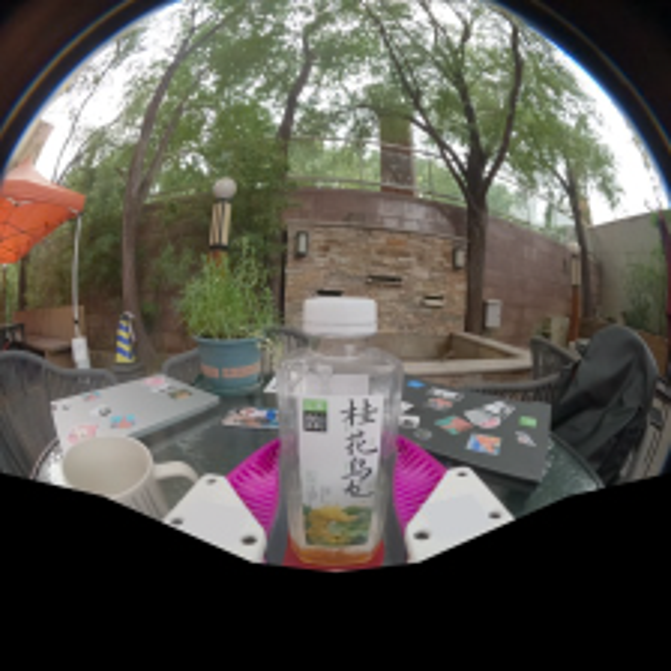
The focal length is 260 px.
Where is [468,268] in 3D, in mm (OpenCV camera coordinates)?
(1859, -932, 3287)

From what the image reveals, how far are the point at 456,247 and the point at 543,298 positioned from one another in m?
2.20

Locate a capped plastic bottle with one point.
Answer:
[339, 420]

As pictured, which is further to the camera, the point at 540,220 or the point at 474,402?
the point at 540,220

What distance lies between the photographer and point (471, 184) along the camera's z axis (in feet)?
9.76

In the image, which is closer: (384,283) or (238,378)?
(238,378)

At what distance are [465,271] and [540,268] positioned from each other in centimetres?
191.4

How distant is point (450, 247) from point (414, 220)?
0.62m

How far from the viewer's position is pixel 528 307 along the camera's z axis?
358.9 centimetres

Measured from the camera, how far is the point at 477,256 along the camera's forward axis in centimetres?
321.2

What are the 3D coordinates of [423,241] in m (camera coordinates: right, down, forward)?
(1.153, -1.236, 3.199)

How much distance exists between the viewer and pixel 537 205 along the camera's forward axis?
132.05 inches

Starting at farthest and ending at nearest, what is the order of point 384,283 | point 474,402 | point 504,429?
1. point 384,283
2. point 474,402
3. point 504,429

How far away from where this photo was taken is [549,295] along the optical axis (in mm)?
3621

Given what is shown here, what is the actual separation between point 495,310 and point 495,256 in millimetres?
853

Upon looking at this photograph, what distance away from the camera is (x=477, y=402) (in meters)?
0.41

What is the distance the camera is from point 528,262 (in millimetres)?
3488

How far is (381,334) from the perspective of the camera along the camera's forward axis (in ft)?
10.80

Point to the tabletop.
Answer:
(570, 474)
